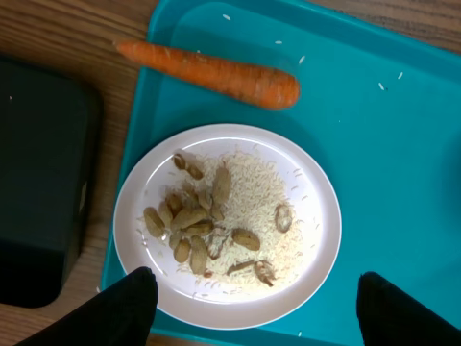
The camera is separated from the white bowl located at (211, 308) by 0.288 m.
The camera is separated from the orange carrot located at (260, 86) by 0.218 m.
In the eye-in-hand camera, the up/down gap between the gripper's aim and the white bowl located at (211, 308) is 0.167 m down.
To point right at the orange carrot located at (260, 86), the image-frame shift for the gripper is up.
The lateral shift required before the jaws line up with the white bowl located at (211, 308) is 0.043 m to the left.
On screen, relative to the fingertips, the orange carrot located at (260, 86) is higher.
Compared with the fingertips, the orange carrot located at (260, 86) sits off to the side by 0.002 m to the right.
